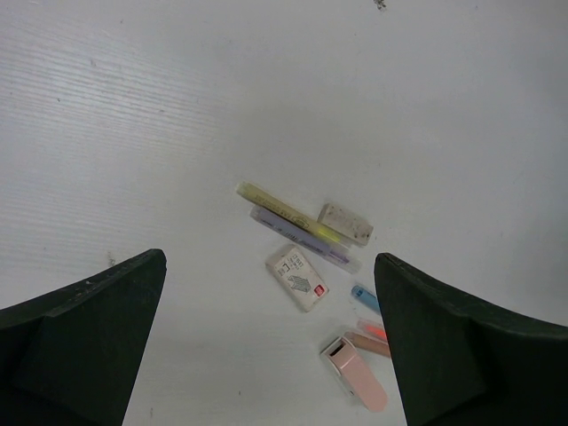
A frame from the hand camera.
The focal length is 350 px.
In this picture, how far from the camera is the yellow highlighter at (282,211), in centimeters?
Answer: The camera is 30.4 centimeters from the yellow highlighter at (282,211).
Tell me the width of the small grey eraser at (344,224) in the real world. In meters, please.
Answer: 0.024 meters or so.
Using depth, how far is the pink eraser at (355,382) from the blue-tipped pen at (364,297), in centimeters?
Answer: 7.7 centimeters or so.
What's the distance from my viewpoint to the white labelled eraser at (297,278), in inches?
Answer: Depth: 11.9 inches.
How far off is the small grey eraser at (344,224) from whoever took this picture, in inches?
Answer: That's 12.7 inches.
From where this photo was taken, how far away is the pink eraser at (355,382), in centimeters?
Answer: Around 30.2 centimeters.
